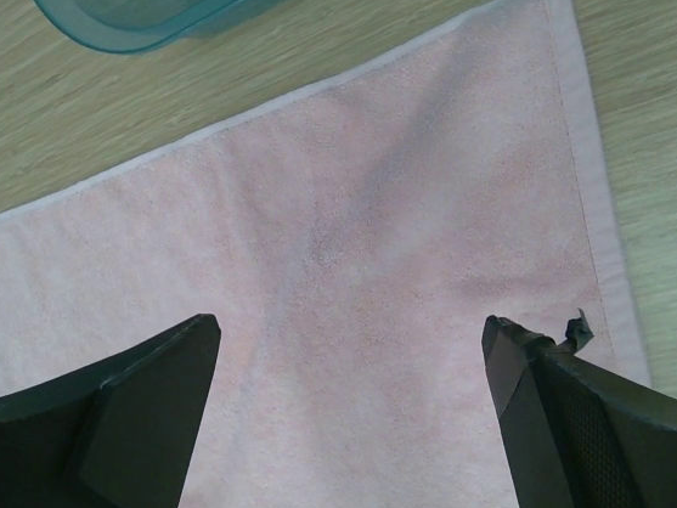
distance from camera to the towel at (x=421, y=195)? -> 28.8 cm
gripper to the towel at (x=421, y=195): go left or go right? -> Right
